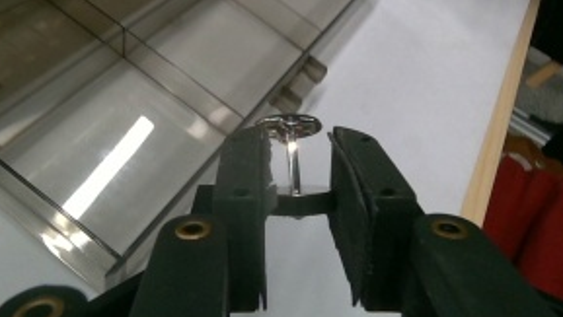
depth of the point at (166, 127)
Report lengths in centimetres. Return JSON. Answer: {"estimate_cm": 17.5}
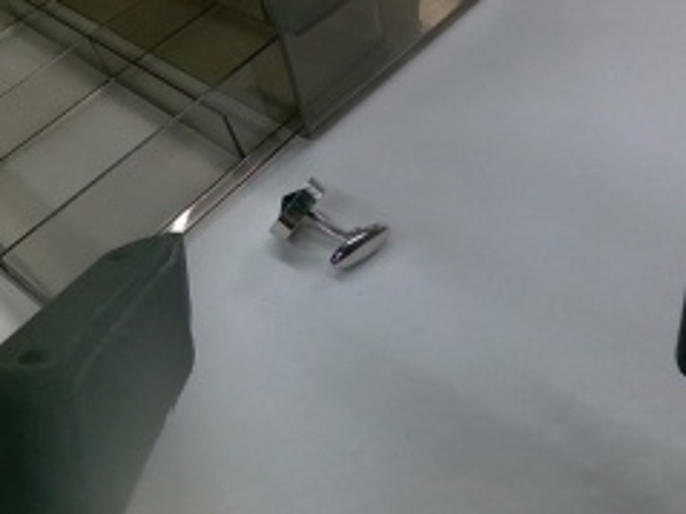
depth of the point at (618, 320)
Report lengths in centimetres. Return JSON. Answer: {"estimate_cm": 13.6}
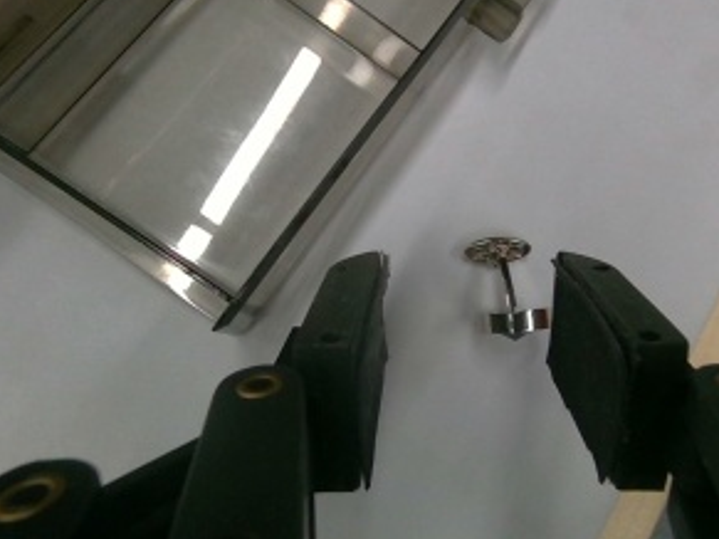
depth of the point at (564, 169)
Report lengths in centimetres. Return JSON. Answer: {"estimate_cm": 14.4}
